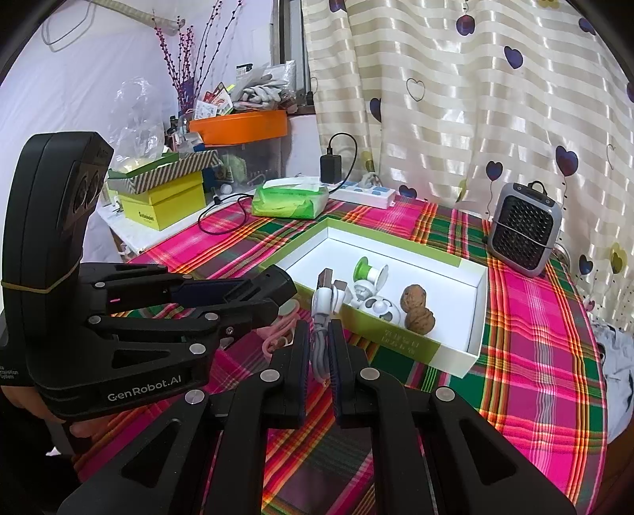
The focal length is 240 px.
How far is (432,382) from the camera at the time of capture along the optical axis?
17.7 cm

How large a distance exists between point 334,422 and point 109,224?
796 mm

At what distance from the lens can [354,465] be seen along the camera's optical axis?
127 millimetres

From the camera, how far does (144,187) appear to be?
0.374m

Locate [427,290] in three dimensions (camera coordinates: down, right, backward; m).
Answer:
(0.030, 0.136, -0.275)

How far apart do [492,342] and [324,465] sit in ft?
0.674

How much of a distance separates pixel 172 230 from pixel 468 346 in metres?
0.536

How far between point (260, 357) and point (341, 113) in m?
0.551

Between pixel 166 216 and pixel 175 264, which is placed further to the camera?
pixel 166 216

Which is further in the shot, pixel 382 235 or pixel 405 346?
pixel 382 235

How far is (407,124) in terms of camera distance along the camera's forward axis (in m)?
0.433

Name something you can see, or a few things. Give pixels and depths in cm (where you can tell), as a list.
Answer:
- white USB cable [323,313]
- green-and-white spool [369,271]: 26.9 cm

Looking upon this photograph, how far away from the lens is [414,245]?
0.299 meters

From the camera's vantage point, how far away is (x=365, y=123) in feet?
1.607

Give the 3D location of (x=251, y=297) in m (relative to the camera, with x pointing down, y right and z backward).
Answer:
(0.020, -0.041, -0.151)

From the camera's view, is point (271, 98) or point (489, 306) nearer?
point (489, 306)

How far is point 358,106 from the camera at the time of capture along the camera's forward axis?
0.469 m

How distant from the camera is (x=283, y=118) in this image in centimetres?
57.3
